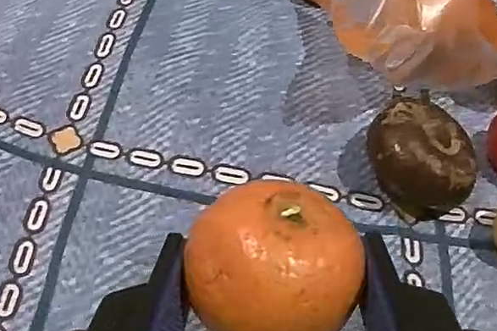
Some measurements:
**Question:** will need to grip the dark brown fruit at x=422, y=152, how wide is it
Measure in millimeters.
**Answer:** Roughly 41 millimeters.

**Question:** What's nearer the camera in this picture, the dark brown fruit at x=422, y=152 or the large orange at x=271, y=256?
**Answer:** The large orange.

